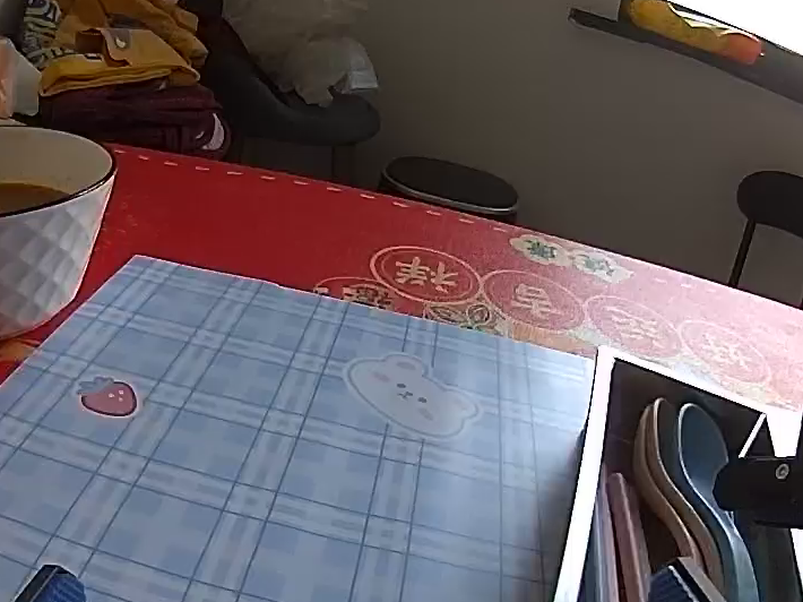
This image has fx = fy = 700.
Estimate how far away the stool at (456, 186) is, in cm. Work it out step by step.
Real size ≈ 23.1 cm
Opposite edges: (384, 168), (519, 202)
Apparent size = √((519 - 384)² + (202 - 168)²) = 139 px
Depth = focal length · real size / apparent size = 700 · 23.1 / 139 = 116.3 cm
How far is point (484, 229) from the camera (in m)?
0.550
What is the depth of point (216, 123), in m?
0.819
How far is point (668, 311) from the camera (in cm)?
48.6
